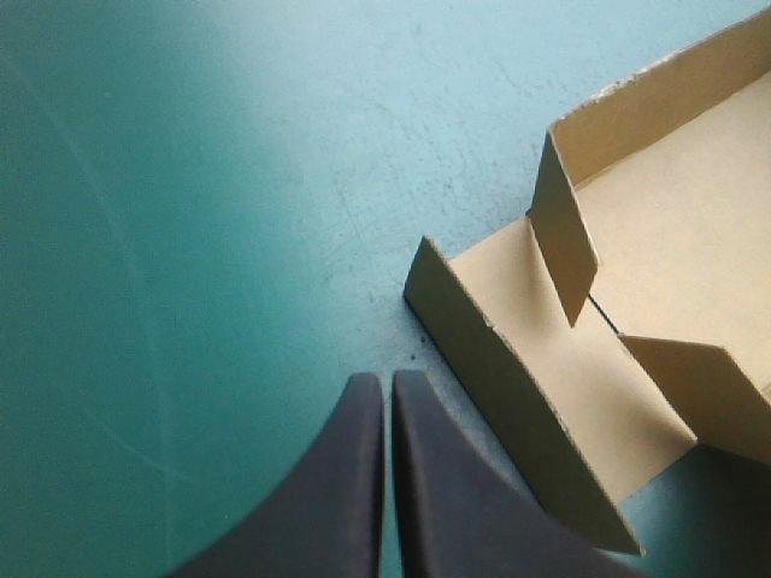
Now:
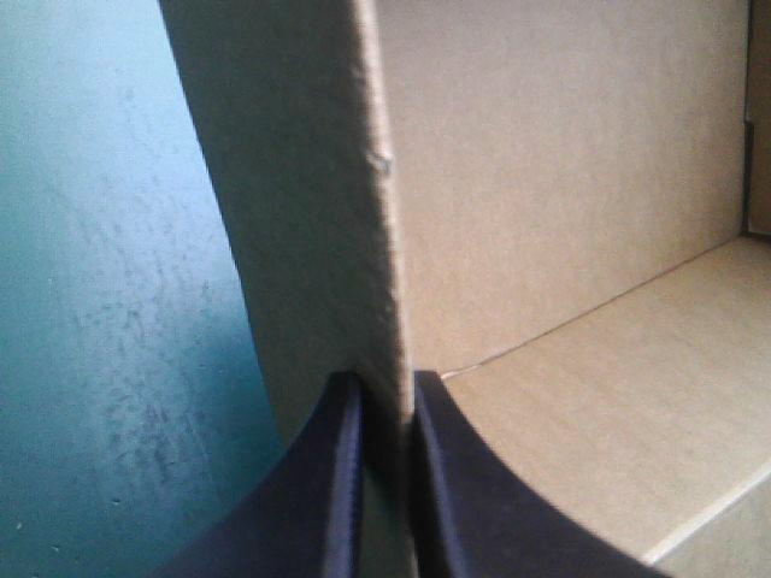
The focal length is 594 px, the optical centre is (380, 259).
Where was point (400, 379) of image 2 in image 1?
moved
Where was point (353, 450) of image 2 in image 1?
on the gripper
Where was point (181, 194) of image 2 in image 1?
[467, 96]
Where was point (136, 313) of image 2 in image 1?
[449, 185]
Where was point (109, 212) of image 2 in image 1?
[418, 116]
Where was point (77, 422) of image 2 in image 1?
hidden
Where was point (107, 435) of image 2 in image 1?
hidden
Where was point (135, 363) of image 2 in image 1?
[454, 220]
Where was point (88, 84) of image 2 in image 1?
[390, 26]
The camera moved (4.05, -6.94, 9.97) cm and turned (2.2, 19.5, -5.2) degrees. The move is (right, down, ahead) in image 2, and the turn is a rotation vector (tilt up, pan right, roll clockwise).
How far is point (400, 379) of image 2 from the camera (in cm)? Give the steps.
Match in image 1: it moved, so can't triangulate
Depth by eye ≈ 10.2 cm
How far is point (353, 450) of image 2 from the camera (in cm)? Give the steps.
Match in image 1: it moves with the camera, so can't triangulate
Depth by eye ≈ 8.8 cm
